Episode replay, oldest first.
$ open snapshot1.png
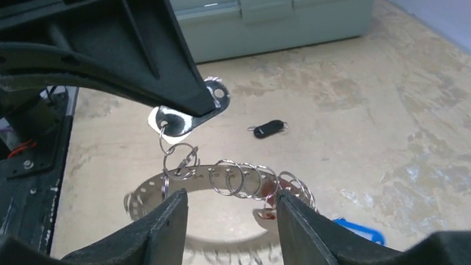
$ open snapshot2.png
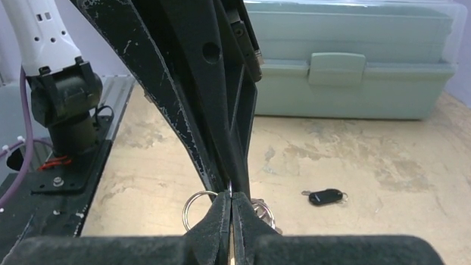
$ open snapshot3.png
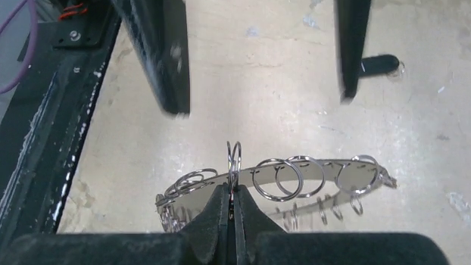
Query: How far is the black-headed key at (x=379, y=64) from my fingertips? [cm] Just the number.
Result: 26.4
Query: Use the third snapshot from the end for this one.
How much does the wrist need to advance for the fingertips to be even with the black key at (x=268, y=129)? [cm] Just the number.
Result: 25.5
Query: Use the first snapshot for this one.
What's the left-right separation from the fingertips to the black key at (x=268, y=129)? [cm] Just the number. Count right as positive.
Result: +5.1
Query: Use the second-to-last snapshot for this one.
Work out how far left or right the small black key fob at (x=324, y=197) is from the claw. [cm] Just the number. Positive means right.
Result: +12.2
